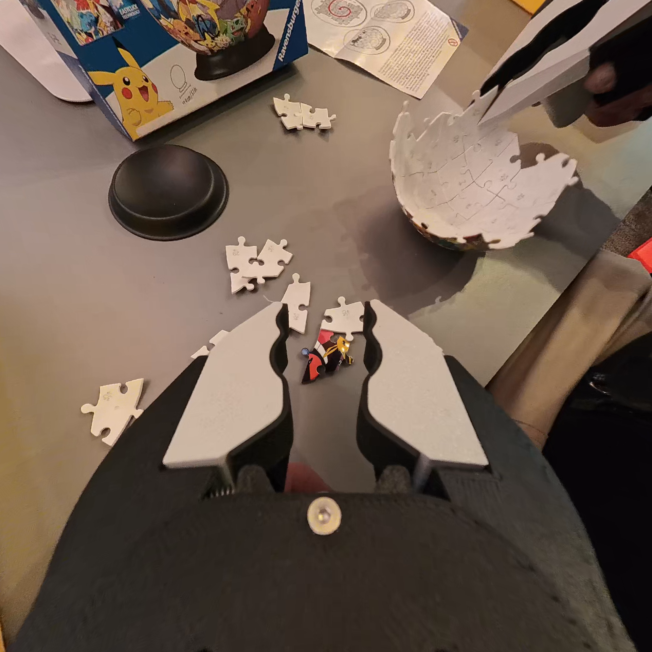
Depth reading at the point at 18,4 in millimetres?
265 mm.
I'm trying to figure out if the point at 234,187 or the point at 637,253 is closer to the camera. Which?
The point at 234,187.
What's the distance to the point at 631,10 from the camera position in millimetres?
159 mm.
Checking: how far is the point at 631,10 from the point at 18,4 in millimetres?
504 mm.
